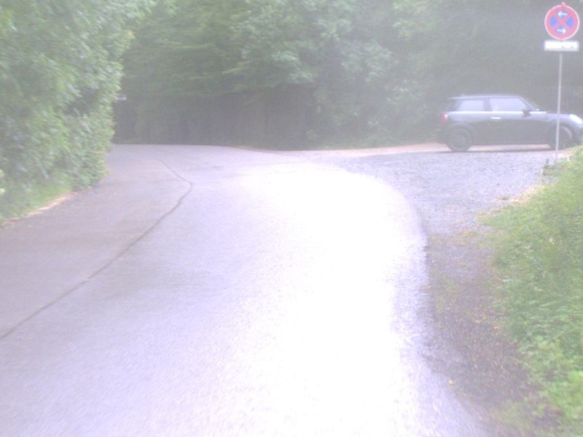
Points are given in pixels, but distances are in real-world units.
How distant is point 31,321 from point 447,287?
16.1 feet

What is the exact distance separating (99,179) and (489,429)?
31.5 meters

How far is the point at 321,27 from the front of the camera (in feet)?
227

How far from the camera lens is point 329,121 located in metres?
74.7

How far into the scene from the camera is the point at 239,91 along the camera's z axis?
79.0 metres

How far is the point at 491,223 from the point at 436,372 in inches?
578

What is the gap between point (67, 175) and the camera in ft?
115

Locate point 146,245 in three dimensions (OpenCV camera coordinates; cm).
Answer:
(-161, 30, 2475)

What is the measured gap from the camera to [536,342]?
17708 mm

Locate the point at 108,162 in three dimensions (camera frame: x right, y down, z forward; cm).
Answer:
(-372, -113, 4551)

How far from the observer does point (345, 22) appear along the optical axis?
66849mm

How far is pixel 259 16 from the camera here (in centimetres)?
7179

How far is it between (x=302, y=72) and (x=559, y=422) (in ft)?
190

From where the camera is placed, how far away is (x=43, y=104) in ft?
105

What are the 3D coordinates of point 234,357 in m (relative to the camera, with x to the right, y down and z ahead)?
(-0.37, 0.91, 14.83)

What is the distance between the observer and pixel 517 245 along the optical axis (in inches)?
1048
